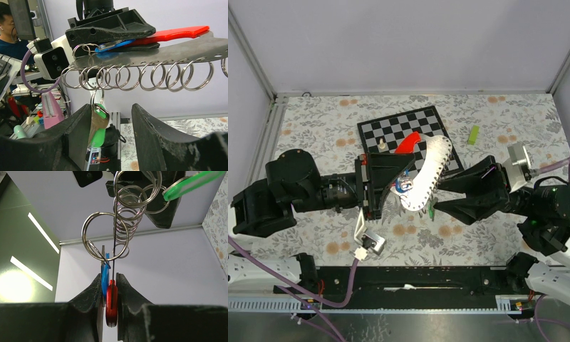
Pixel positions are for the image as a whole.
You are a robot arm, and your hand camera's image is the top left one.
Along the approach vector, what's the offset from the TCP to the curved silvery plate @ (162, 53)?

0.8 inches

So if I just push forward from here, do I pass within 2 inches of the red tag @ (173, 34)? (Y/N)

N

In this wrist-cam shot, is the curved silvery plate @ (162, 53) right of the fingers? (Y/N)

Y

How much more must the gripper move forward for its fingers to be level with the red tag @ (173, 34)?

2.2 inches

